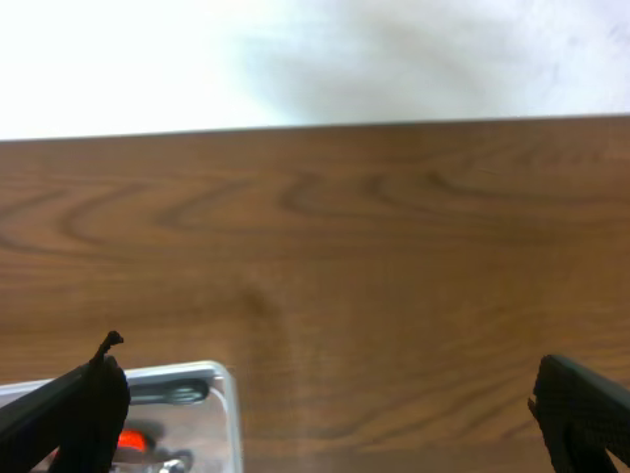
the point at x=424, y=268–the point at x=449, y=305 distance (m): 0.046
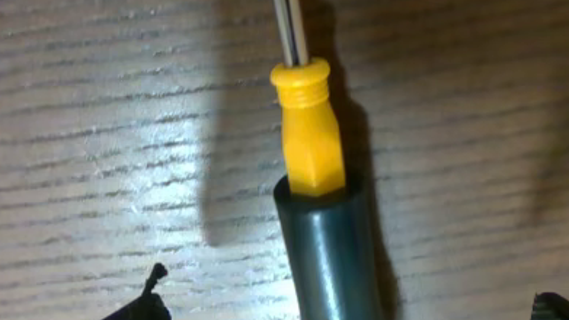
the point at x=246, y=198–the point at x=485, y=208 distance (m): 0.054
